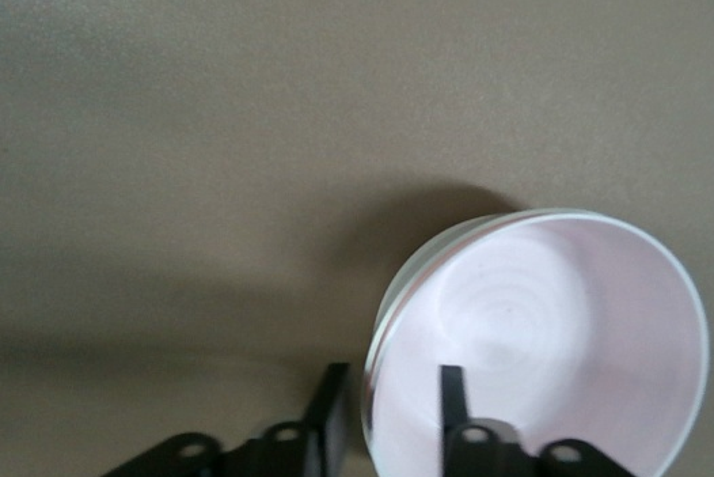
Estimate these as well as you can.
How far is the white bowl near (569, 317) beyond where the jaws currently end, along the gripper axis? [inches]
1.6in

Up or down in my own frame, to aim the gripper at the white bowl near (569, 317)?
up

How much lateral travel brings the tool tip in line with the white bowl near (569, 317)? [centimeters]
6.5cm to the right

